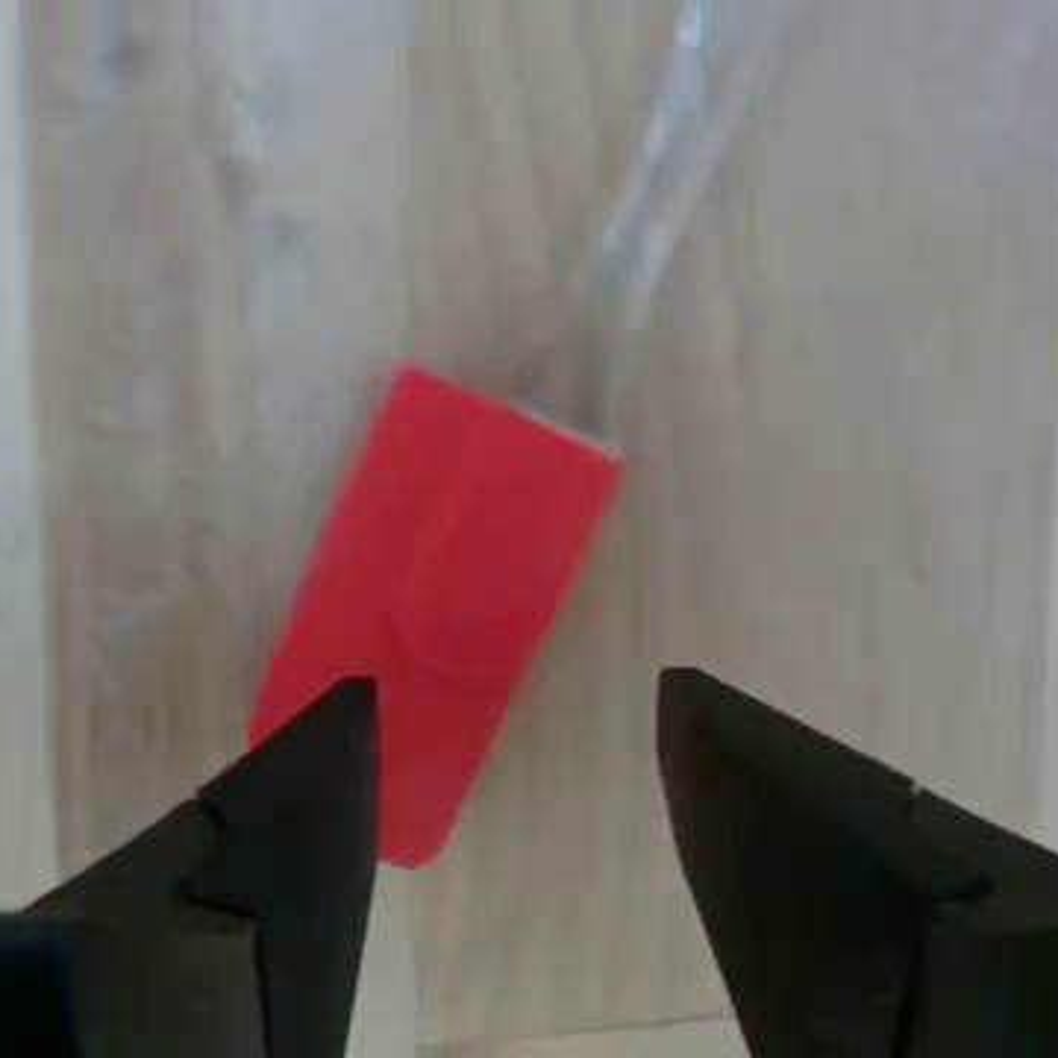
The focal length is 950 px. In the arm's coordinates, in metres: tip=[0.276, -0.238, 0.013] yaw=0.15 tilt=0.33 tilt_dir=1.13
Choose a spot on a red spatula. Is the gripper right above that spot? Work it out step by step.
Red spatula: at (436, 601)
Spot straight below the gripper: (486, 683)
Offset right in the image ~ -0.006 m
Offset up in the image ~ 0.010 m
Image right, in the arm's axes = (cos(yaw), sin(yaw)) = (cos(0.15), sin(0.15)) = (0.989, 0.149)
Image up, in the arm's axes = (-sin(yaw), cos(yaw)) = (-0.149, 0.989)
Move = offset right * image right + offset up * image up = -0.006 * (0.989, 0.149) + 0.010 * (-0.149, 0.989) = (-0.007, 0.009) m
Target = tip + move = (0.276, -0.238) + (-0.007, 0.009) = (0.269, -0.229) m
Distance to move = sqrt((-0.007)**2 + 0.009**2) = 0.011 m
Lined up (within 0.02 m)? 0.011 < 0.02, so yes
